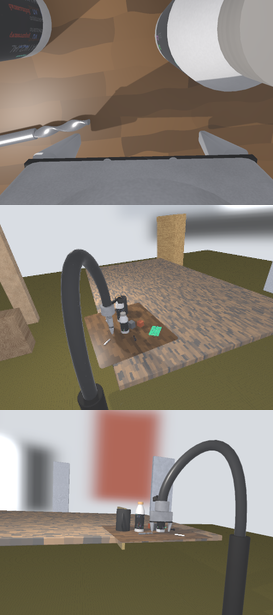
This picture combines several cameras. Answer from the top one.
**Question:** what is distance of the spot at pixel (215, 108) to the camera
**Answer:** 17.3 centimetres

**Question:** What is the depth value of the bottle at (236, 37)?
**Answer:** 4.5 centimetres

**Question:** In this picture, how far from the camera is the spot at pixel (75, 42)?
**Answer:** 16.0 centimetres

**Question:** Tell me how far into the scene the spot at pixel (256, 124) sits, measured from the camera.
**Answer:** 17.7 centimetres

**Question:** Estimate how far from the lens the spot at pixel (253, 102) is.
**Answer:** 17.1 centimetres

